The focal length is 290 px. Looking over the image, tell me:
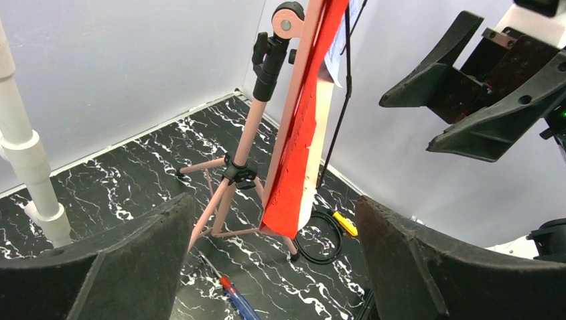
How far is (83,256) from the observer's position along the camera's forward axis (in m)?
0.066

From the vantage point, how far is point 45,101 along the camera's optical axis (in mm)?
549

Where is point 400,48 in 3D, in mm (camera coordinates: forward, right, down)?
(714, 288, -274)

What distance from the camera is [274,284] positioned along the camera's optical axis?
2.080ft

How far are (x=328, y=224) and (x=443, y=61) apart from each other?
0.567 metres

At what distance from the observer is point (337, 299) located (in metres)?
0.658

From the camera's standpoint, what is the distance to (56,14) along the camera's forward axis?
0.482 metres

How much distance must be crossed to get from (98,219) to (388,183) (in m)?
0.782

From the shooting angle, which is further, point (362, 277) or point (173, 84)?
point (173, 84)

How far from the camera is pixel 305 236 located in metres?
0.741

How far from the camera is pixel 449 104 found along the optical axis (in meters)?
0.316

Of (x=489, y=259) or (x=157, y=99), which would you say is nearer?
(x=489, y=259)

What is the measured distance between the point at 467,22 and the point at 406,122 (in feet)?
1.707

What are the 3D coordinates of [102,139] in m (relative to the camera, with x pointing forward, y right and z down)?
(0.708, -0.450, -0.051)

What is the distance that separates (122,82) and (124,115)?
9.4cm

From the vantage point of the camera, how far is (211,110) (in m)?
0.942

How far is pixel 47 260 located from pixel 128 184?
690 mm

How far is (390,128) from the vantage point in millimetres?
820

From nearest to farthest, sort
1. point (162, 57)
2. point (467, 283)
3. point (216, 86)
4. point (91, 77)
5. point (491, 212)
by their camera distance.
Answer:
point (467, 283) → point (91, 77) → point (162, 57) → point (491, 212) → point (216, 86)

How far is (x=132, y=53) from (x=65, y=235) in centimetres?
40.3

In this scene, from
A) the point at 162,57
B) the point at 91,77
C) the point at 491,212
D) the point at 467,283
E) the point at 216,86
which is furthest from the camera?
the point at 216,86

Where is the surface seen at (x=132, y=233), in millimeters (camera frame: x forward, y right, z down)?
(89, -47, 23)

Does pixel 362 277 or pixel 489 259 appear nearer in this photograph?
pixel 489 259
